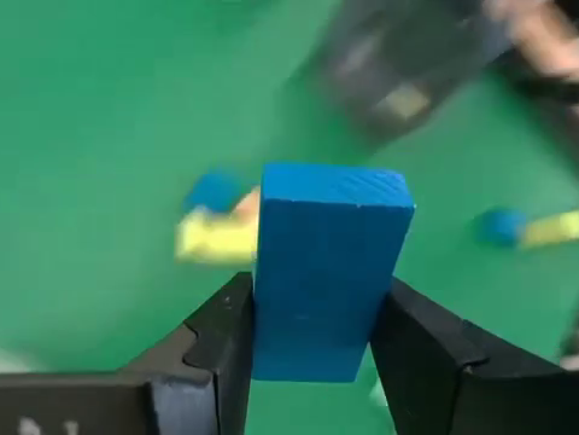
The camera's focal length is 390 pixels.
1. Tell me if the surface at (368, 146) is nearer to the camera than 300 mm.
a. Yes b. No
b
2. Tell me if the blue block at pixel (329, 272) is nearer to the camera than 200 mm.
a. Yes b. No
a
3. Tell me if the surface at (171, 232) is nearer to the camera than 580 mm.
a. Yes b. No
a
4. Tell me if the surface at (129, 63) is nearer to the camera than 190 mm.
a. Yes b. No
b
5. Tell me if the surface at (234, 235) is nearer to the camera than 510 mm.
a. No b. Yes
b
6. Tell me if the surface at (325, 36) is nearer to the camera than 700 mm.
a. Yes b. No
a
